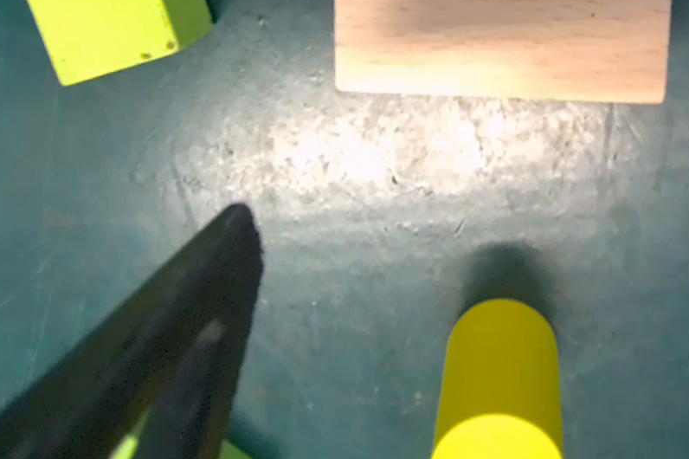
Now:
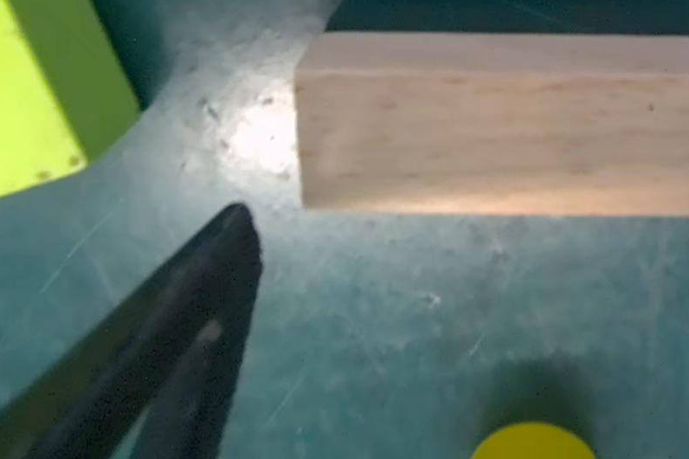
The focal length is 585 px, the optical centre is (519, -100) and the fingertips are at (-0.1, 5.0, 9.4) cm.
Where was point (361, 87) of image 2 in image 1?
out of view
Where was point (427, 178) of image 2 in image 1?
[429, 66]
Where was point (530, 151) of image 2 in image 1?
[504, 47]
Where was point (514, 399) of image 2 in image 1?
[489, 278]
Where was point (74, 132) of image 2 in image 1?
[171, 23]
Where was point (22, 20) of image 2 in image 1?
out of view
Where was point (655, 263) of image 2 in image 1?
[601, 154]
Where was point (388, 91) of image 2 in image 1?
out of view
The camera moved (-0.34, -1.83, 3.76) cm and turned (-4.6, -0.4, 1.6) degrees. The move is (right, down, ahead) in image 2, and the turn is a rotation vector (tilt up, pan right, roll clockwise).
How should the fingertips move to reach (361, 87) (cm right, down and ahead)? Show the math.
Match in image 1: out of view, so can't triangulate
Estimated depth ≈ 9.2 cm
Right of the camera = (x − centre x) × depth / focal length = (361 − 519) × 9.2 / 585 = -2.5 cm
Down from the camera = (y − centre y) × depth / focal length = (87 − (-100)) × 9.2 / 585 = 2.9 cm
From the fingertips = (right, down, depth) − fingertips = (-2.5, 2.9, 9.2) − (-0.1, 5.0, 9.4) = (-2.4, -2.1, -0.2) cm
Between the fingers? no
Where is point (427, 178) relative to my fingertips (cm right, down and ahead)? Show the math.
Match in image 1: (429, 66)
Lens distortion: small
With the camera's turn undone = (429, 66) rotated by (4.6, 0.4, -1.6) degrees = (439, 18)
Disparity in y = 18 − 178 = -160 px
Pixels from centre = 18 − (-100) = 118 px
Depth = (focal length × move down − pixels from centre × move ahead) / disparity = (585 × (-1.83) − 118 × 3.76) / (-160) = (-1070.55 − 443.68) / (-160) = -1514.23 / (-160) = 9.5 cm
Right of the camera ≈ -1.5 cm
Down from the camera ≈ 4.2 cm
From the fingertips = (right, down, depth) − fingertips = (-1.5, 4.2, 9.5) − (-0.1, 5.0, 9.4) = (-1.4, -0.8, 0.1) cm
Between the fingers? yes
